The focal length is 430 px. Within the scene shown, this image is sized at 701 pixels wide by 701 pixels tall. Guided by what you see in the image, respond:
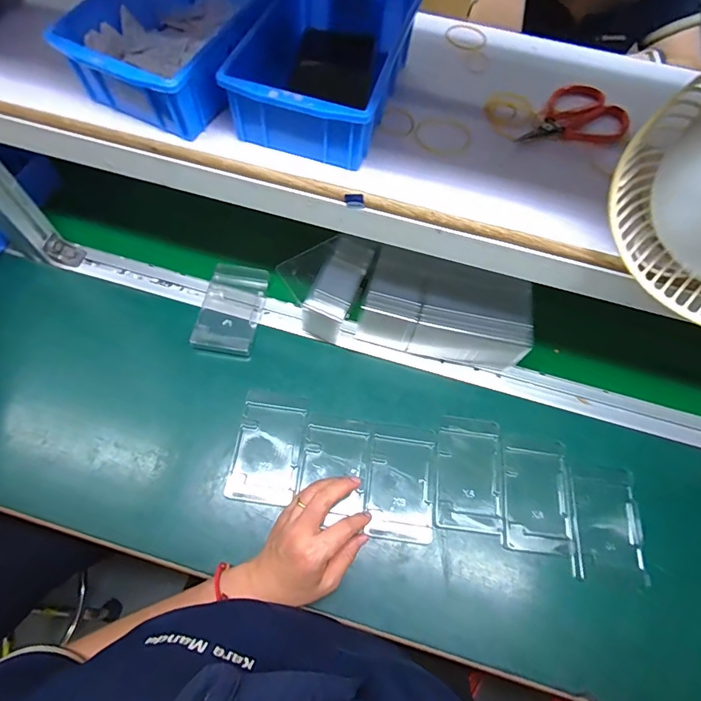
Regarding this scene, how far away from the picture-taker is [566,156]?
42.1cm

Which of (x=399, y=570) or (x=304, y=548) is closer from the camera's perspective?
(x=304, y=548)

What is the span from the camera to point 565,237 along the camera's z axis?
38.9 cm

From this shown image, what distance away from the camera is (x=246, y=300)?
586mm

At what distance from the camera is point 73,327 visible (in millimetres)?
593

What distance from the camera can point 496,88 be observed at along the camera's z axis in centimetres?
46.8

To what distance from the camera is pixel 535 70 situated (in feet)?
1.595

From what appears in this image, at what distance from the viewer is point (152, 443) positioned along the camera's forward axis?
50.9cm

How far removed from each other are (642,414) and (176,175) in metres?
0.629

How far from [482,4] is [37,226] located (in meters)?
0.802

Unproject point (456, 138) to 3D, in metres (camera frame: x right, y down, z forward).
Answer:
(0.104, -0.210, 0.431)

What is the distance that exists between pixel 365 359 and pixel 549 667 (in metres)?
0.379

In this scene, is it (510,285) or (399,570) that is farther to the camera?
(510,285)

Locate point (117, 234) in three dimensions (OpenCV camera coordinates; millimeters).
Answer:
(-409, -202, 744)

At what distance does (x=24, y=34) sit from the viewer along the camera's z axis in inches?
19.04

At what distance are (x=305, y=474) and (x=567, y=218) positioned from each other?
377 mm

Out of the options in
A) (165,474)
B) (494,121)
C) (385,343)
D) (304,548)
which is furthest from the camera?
(385,343)

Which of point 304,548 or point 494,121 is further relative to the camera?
point 494,121

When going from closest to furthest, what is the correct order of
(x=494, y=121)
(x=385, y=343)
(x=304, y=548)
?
(x=304, y=548), (x=494, y=121), (x=385, y=343)

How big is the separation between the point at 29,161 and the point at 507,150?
61.8cm

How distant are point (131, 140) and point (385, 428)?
40.7 cm

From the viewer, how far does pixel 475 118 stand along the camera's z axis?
0.443 m

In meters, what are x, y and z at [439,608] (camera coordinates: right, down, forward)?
(0.093, 0.269, 0.458)
